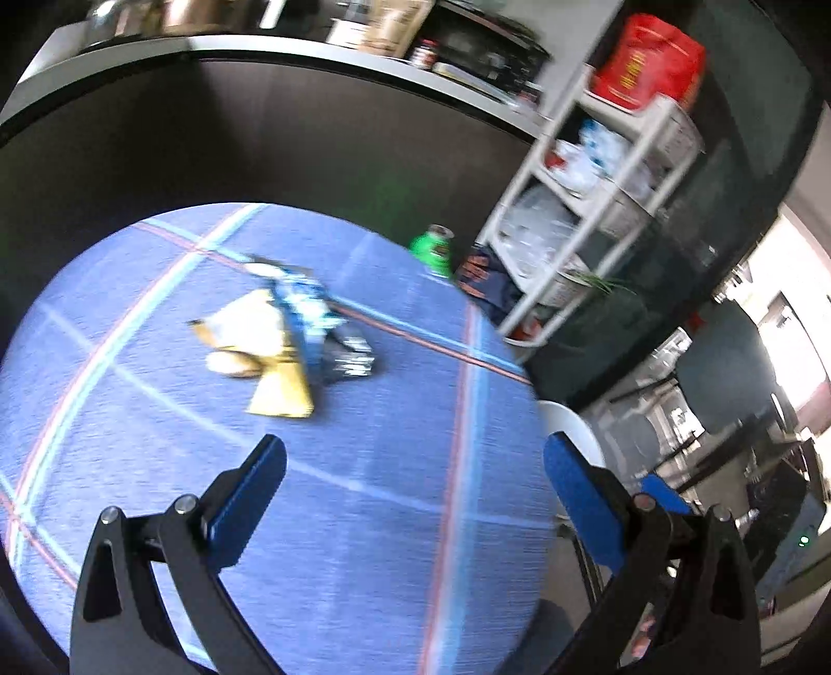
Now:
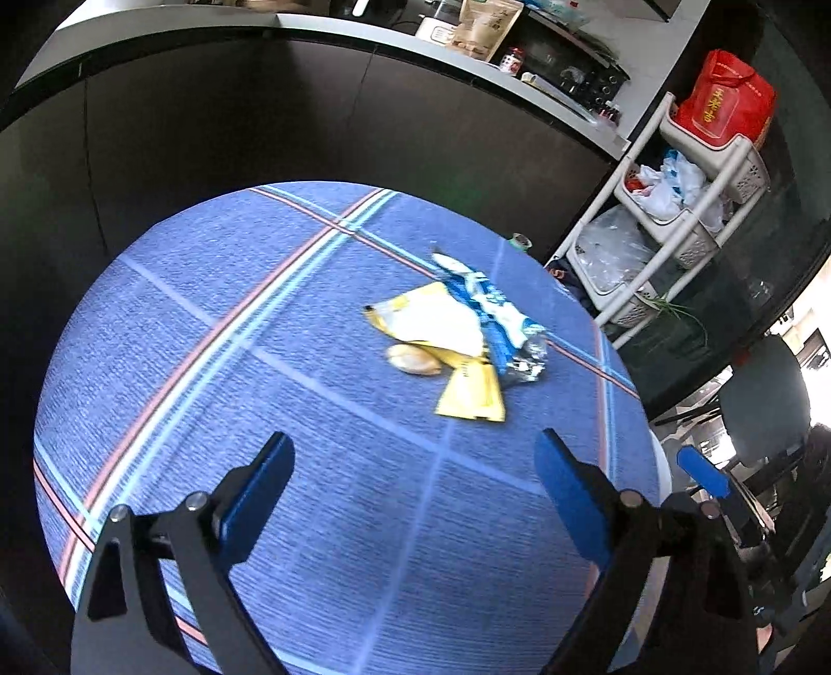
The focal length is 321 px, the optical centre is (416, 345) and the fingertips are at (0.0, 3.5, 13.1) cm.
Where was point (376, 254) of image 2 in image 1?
[226, 270]
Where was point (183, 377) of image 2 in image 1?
[68, 395]
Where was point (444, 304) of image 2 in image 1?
[256, 309]
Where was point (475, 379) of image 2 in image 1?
[283, 377]
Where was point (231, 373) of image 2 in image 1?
[99, 388]
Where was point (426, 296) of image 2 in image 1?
[243, 304]
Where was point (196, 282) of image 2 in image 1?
[84, 316]
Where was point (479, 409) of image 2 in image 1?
[284, 407]
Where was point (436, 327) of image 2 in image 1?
[244, 332]
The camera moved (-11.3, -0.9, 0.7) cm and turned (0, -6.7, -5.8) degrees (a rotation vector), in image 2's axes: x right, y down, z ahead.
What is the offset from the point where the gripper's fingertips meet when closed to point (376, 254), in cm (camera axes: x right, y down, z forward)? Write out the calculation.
In image 1: (226, 270)
Lens distortion: too large to triangulate
Estimated depth ≈ 28.7 cm
Right of the camera ≈ -3.7 cm
Down from the camera ≈ -8.4 cm
Offset = (right, down, depth) − fingertips = (-3.7, -8.4, 28.7) − (0.0, 3.5, 13.1) = (-3.7, -11.9, 15.6) cm
Is that point where the fingertips would close? no
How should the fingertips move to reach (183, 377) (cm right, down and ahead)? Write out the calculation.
In image 1: (68, 395)
Lens distortion: too large to triangulate
Estimated depth ≈ 15.7 cm
Right of the camera ≈ -14.2 cm
Down from the camera ≈ 2.0 cm
Offset = (right, down, depth) − fingertips = (-14.2, 2.0, 15.7) − (0.0, 3.5, 13.1) = (-14.2, -1.5, 2.6) cm
Is that point where the fingertips would close? no
